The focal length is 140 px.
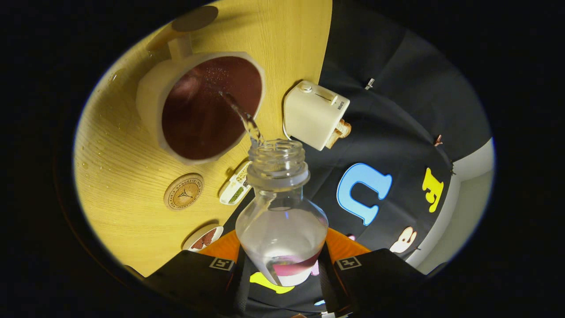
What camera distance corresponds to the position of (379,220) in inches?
23.71

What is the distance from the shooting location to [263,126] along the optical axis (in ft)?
1.188

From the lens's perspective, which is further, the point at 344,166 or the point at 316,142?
the point at 344,166

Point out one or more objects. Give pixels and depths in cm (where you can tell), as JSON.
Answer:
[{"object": "round coaster", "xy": [183, 191], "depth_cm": 20.2}, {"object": "cup", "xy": [152, 95]}, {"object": "small white container", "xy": [236, 184], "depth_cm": 35.3}, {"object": "little dish", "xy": [204, 238]}, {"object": "clear bottle", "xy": [283, 229]}, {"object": "wooden table", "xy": [132, 176]}]

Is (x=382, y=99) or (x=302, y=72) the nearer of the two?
(x=302, y=72)

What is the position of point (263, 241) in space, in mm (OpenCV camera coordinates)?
(-14, 55, 77)

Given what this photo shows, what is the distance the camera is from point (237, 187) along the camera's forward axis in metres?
0.362

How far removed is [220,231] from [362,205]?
2.097 feet

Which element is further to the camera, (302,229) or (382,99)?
(382,99)

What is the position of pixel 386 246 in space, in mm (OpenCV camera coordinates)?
(587, 547, 556)

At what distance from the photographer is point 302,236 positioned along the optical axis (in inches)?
3.06

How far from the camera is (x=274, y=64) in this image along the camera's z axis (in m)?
0.225

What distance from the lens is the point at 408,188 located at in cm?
63.0

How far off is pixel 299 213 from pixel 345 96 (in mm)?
950

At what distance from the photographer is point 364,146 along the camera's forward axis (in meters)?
0.699

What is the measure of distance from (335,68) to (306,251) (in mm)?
1190

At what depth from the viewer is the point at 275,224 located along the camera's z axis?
80 mm

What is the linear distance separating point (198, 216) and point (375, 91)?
4.136 ft
